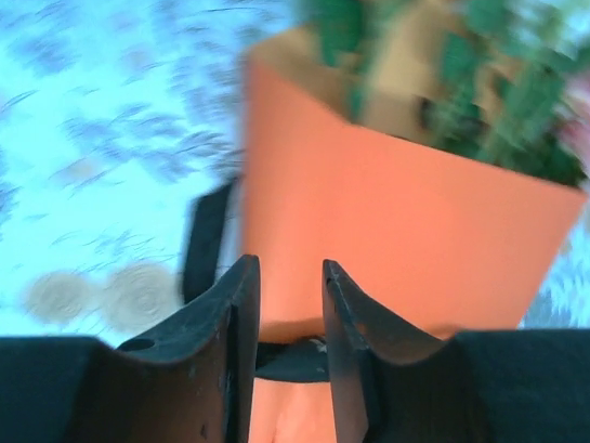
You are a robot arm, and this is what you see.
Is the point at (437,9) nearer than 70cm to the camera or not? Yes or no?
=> yes
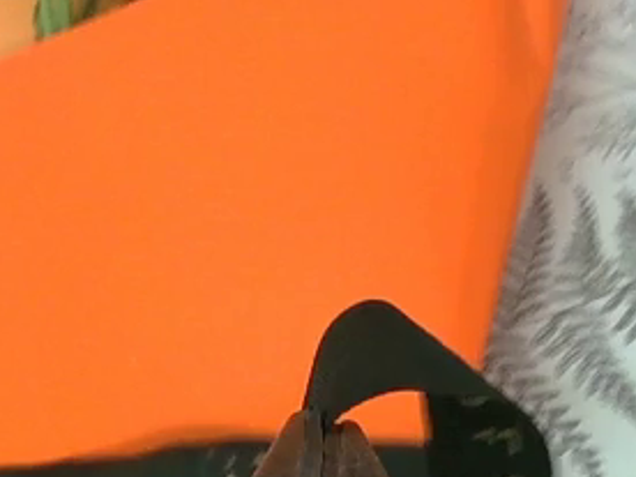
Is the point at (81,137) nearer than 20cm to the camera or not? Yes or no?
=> no
